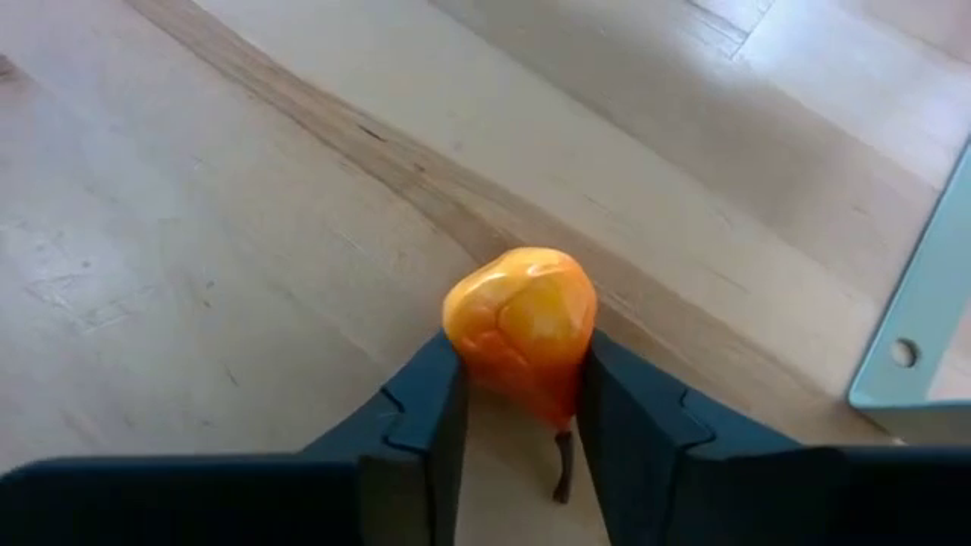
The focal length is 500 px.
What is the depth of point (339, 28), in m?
0.14
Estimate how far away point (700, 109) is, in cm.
13.7
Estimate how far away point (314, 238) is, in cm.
11.6
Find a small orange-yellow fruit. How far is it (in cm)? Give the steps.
Pixel: (521, 308)
Opposite edges: (444, 316), (588, 346)
Size in the image = sqrt((588 - 444)^2 + (346 - 316)^2) = 147 px
Real size ≈ 2.8 cm
Distance from the camera = focal length * real size / size in the image = 500 * 2.8 / 147 = 9.5 cm
